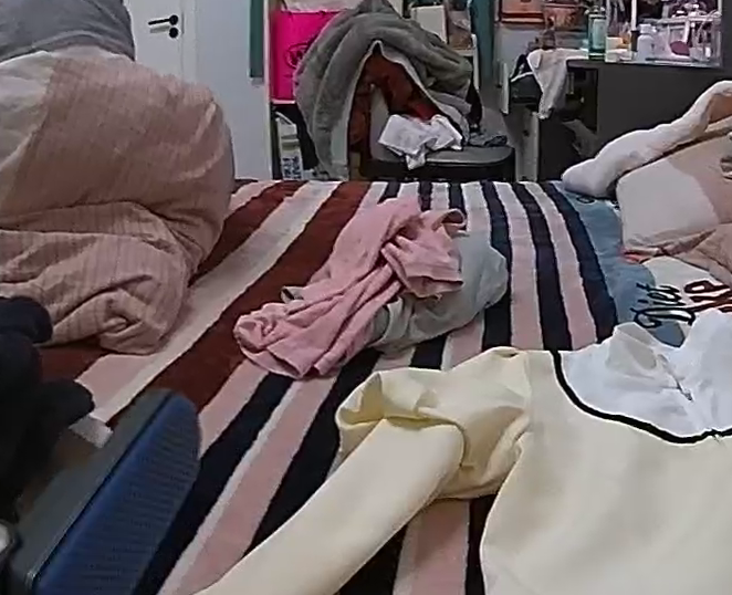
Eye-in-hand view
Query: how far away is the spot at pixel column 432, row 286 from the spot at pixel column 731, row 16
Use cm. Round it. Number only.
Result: 129
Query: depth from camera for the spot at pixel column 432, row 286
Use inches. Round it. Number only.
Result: 29
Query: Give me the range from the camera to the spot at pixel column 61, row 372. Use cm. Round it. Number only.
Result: 65
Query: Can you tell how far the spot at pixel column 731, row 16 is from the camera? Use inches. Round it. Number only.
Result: 56
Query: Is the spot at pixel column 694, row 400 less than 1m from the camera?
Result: yes
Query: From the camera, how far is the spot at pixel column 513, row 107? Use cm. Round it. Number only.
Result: 282
